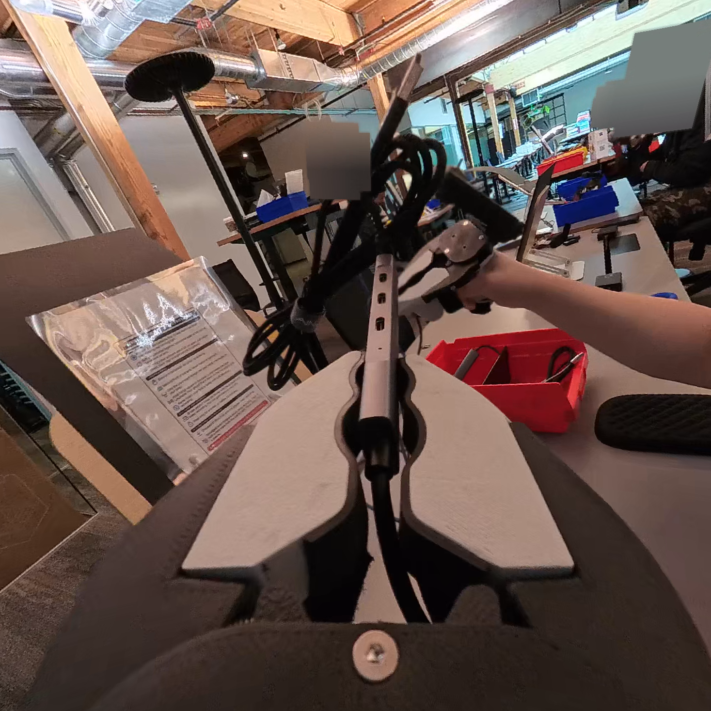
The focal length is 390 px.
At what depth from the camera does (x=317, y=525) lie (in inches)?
2.71

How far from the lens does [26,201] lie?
143.91 inches

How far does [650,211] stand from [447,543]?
233.9cm

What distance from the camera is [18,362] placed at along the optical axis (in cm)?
43.9

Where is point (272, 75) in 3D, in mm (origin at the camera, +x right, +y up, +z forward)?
(-871, 3063, 4673)

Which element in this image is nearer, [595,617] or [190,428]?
[595,617]

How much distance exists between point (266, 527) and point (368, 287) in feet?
4.858

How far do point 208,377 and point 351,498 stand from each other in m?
0.525

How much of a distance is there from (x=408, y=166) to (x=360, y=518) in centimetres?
13.7

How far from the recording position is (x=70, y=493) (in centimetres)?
260.3

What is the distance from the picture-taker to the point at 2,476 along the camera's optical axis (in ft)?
7.215

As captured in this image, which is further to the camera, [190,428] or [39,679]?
[190,428]

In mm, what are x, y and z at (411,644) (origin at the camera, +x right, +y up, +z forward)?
(8, -38, 48)

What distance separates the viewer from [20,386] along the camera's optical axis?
11.979ft

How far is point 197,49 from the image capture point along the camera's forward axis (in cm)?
425.3

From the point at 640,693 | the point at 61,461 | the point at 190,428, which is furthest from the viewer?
the point at 61,461

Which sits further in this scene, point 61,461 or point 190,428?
point 61,461

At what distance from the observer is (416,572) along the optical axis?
2.80 inches

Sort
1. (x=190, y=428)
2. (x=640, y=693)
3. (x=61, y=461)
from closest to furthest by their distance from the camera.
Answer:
(x=640, y=693) → (x=190, y=428) → (x=61, y=461)

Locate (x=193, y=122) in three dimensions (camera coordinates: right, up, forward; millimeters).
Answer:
(-752, 1090, 2026)

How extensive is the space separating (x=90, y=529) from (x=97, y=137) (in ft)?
8.112

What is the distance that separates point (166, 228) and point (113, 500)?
305.0 centimetres

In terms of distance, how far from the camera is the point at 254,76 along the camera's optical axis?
4.579 meters
